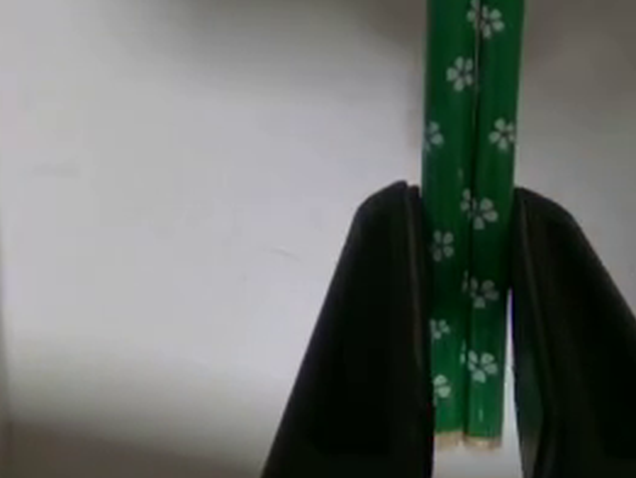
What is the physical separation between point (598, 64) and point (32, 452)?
16.7cm

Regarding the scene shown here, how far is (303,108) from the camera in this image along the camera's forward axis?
0.506 ft

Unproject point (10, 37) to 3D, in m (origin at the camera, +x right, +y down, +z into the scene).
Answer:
(-0.057, -0.038, 0.156)

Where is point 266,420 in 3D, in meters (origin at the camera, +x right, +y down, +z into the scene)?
(-0.012, 0.044, 0.195)

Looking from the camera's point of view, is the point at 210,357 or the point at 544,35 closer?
the point at 544,35

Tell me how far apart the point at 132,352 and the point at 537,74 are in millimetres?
112

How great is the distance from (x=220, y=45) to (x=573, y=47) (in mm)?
65

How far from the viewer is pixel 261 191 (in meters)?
0.165

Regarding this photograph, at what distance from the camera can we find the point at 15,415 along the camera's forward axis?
0.208 metres

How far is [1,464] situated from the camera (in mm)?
208

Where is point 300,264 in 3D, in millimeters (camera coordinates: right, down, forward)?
(-3, 5, 172)

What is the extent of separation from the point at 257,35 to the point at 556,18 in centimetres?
5.4

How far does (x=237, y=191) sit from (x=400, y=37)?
0.046m

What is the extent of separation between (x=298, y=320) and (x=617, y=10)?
0.304 ft

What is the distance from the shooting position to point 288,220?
0.167 metres

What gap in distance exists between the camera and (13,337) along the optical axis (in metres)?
0.196

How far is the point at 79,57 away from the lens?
156 mm

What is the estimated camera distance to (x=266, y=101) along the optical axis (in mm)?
155

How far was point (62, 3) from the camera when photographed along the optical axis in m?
0.151
